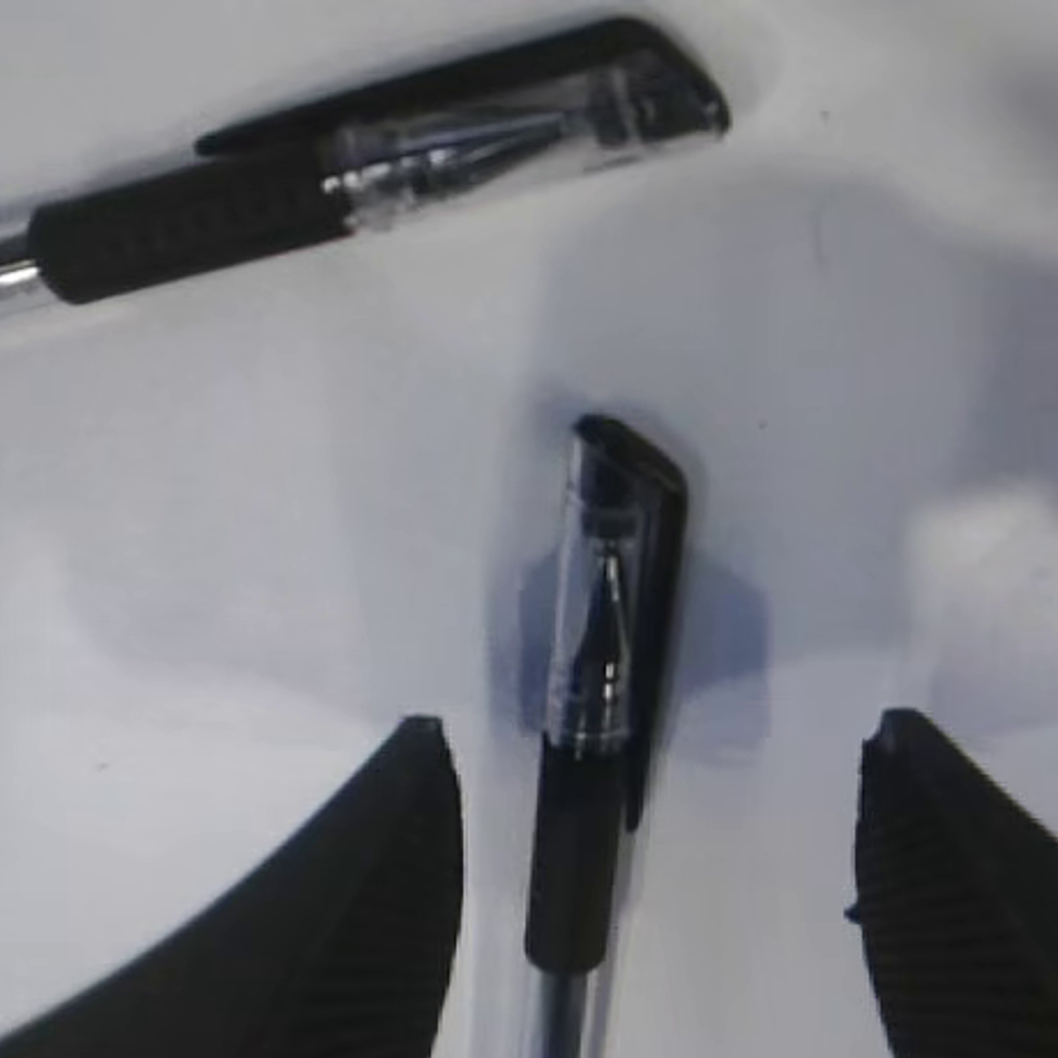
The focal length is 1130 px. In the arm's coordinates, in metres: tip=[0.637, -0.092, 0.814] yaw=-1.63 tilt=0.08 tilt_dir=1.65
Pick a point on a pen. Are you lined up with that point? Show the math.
Pen: pixel (602, 93)
Where the gripper would land: (656, 689)
Gap right in the picture ≈ -0.006 m
Gap up in the picture ≈ 0.065 m
Picture right, in the arm's axes = (cos(yaw), sin(yaw)) = (cos(-1.63), sin(-1.63)) = (-0.059, -0.998)
Picture up, in the arm's axes = (-sin(yaw), cos(yaw)) = (0.998, -0.059)
Move = gap right · picture right + gap up · picture up = -0.006 · (-0.059, -0.998) + 0.065 · (0.998, -0.059) = (0.065, 0.002) m
Target = tip + move = (0.637, -0.092) + (0.065, 0.002) = (0.702, -0.090) m
Distance to move = √(0.065² + 0.002²) = 0.065 m
Lined up (within 0.02 m)? 0.065 ≥ 0.02, so no
